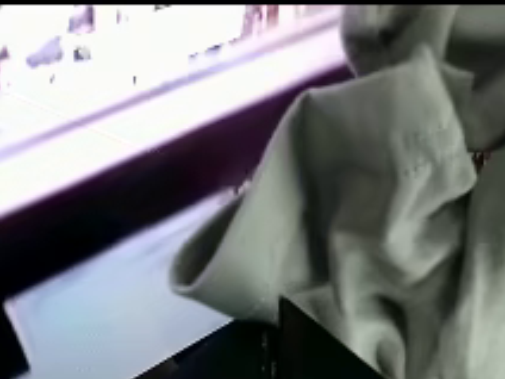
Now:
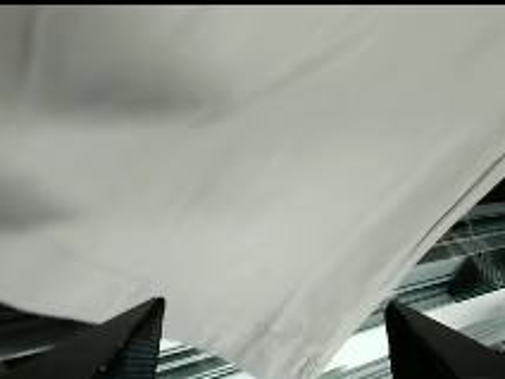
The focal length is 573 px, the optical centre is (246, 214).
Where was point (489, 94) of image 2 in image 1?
out of view
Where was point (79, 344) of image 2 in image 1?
on the gripper
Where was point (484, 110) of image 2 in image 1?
out of view
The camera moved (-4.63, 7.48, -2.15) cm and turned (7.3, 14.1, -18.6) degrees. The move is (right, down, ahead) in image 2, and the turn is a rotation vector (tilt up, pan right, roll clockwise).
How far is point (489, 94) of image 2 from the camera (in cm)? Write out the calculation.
Match in image 1: out of view, so can't triangulate
Estimated depth: about 29.1 cm
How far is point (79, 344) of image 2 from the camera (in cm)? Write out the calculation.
Match in image 1: it moves with the camera, so can't triangulate
Estimated depth: about 9.0 cm
